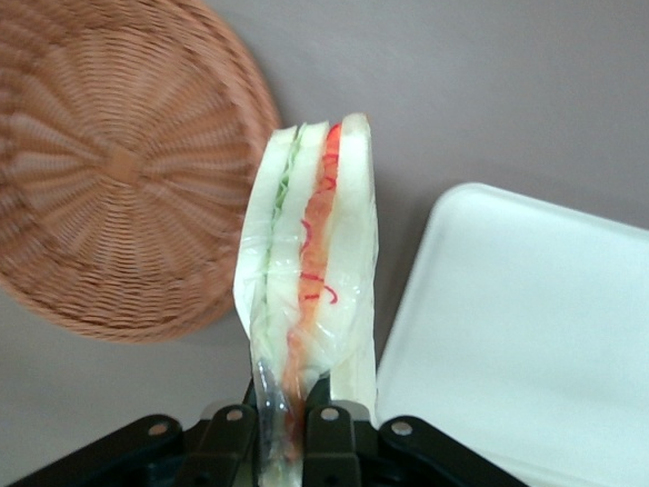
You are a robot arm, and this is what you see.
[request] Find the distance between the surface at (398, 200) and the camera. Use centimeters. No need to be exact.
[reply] 37 cm
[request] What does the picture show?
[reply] A black gripper holds a clear-wrapped sandwich above a grey surface with a round woven basket and a white tray.
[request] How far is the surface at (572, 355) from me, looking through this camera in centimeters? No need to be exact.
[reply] 38 cm
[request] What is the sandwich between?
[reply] The gripper's jaws
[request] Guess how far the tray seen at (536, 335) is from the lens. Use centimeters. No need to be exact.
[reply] 38 cm
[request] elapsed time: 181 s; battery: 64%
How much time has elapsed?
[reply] The elapsed time is 181 s.
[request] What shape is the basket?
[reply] Round
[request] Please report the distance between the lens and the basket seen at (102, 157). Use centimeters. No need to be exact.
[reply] 37 cm
